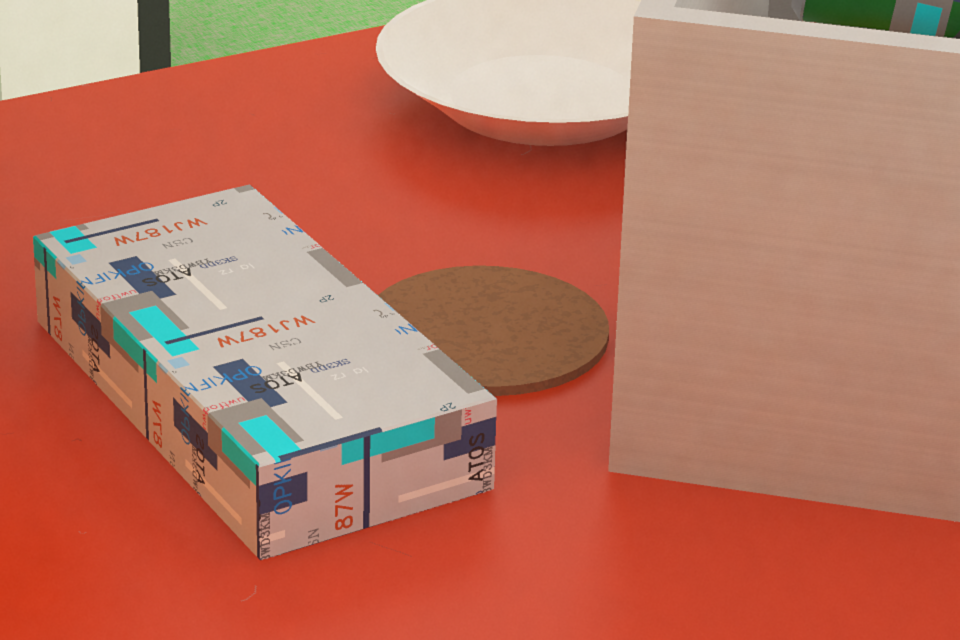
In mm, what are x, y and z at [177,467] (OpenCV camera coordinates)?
(-103, 50, 983)

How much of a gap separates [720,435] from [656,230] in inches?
3.11

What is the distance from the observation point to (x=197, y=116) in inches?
48.51

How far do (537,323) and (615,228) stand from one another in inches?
3.63

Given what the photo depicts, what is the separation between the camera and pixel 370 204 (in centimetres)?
116.4

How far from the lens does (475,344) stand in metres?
1.059

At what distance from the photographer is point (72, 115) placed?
123.0 cm

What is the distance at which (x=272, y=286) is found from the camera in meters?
1.024

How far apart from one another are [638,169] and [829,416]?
0.354 ft

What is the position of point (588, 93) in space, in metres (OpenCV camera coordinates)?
(0.047, -0.099, 1.253)

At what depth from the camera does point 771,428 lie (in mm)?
969

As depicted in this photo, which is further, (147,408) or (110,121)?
(110,121)

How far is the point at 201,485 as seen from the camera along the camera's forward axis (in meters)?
0.967

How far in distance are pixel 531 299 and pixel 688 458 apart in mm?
131

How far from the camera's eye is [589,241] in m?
1.141

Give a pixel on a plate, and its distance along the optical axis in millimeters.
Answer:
(518, 65), 1277 millimeters

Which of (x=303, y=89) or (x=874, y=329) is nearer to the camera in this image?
(x=874, y=329)

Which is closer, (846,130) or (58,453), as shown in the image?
(846,130)
